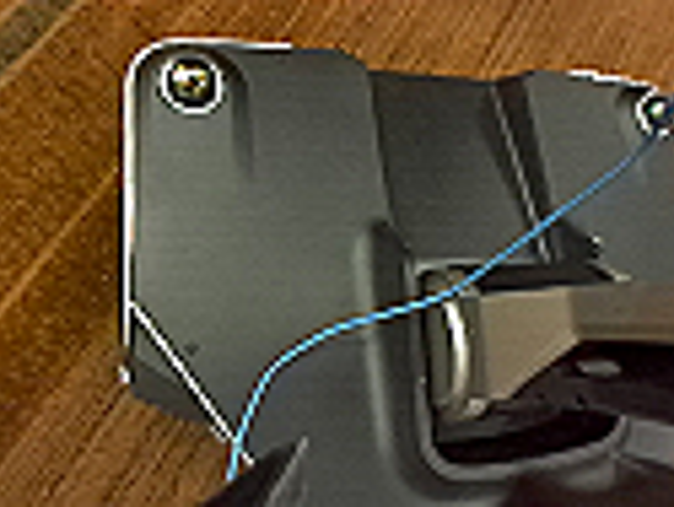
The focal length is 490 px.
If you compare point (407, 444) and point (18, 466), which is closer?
point (407, 444)

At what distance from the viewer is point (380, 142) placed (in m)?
0.513

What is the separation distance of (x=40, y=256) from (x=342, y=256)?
1.487 feet

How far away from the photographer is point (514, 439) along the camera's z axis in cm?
42.8

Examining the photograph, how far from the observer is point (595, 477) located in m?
0.443

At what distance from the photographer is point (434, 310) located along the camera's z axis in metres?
0.383

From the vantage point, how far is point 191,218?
418mm

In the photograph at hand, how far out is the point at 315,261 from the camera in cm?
42.7

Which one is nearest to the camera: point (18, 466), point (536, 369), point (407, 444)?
point (536, 369)

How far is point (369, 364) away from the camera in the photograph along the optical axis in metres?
0.404

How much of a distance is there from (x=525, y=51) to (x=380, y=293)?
0.700 m

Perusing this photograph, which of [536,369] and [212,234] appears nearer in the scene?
[536,369]

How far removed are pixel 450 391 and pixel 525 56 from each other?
0.756m

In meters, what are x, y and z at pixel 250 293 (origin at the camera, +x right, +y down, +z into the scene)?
(-0.070, 0.033, 0.410)

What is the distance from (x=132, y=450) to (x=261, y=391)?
0.383 m

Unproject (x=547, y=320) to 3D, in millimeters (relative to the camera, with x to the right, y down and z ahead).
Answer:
(131, 42, 296)

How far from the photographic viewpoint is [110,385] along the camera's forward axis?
668 mm

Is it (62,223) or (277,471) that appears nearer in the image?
(277,471)

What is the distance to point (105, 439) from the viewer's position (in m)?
0.655

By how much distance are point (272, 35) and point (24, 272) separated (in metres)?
0.492

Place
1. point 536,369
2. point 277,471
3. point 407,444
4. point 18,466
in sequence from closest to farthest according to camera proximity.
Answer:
point 277,471 → point 536,369 → point 407,444 → point 18,466

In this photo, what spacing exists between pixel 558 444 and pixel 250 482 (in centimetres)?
40.9

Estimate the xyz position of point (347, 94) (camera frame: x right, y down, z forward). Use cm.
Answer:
(1.1, -15.6, 47.9)
